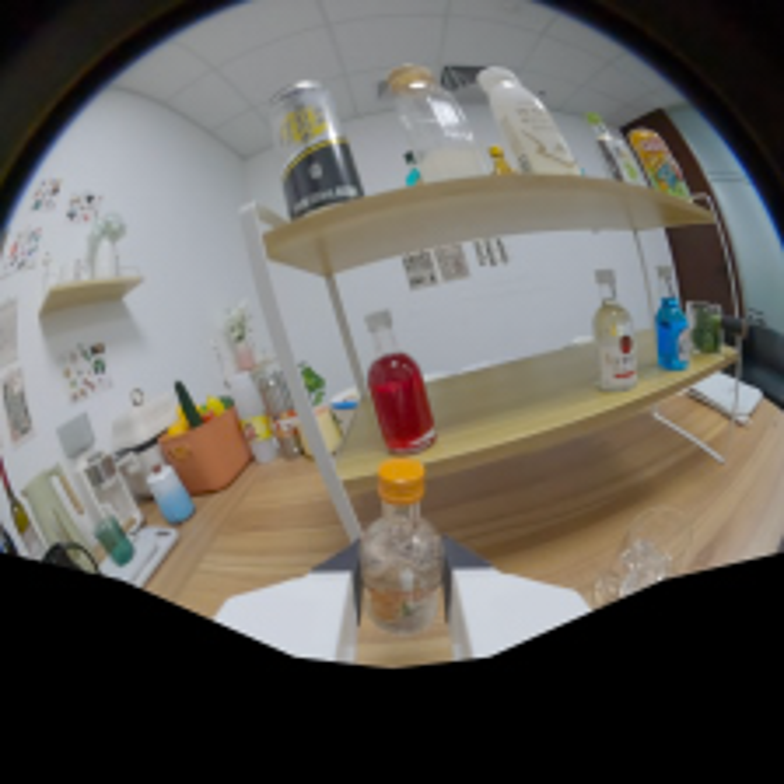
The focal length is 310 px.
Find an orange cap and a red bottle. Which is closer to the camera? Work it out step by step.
Orange cap: pixel (400, 481), depth ≈ 9.5 cm
Red bottle: pixel (397, 386), depth ≈ 19.8 cm
Depths: 9.5 < 19.8
Closer: orange cap
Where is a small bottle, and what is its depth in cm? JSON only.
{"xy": [400, 554], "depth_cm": 10.2}
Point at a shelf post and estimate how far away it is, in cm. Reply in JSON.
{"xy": [250, 225], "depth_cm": 15.0}
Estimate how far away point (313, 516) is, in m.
0.43
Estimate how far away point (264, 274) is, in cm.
16.0
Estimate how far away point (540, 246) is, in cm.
177.6
